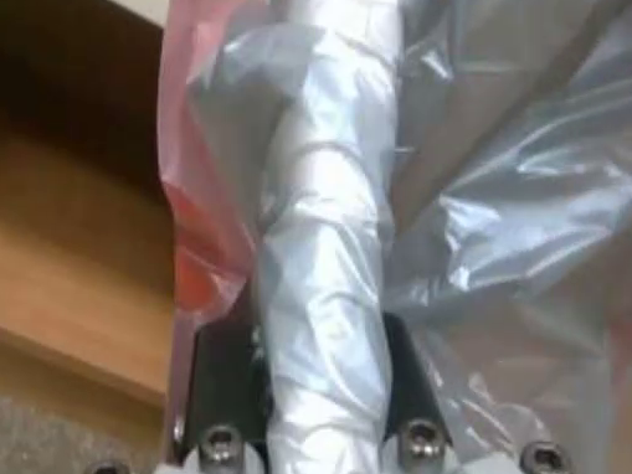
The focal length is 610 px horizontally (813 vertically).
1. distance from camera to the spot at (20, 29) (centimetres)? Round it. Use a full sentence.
The depth of the spot at (20, 29) is 60 centimetres.
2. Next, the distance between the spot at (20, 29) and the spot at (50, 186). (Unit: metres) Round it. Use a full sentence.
The direct distance between the spot at (20, 29) and the spot at (50, 186) works out to 0.15 metres.
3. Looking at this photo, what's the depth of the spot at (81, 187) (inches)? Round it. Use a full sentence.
The depth of the spot at (81, 187) is 22 inches.
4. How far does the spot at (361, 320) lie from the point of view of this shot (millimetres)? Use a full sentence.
Along the camera's viewing axis, the spot at (361, 320) is 105 millimetres out.
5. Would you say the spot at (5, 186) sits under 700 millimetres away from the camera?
Yes
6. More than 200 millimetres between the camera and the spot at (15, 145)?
Yes
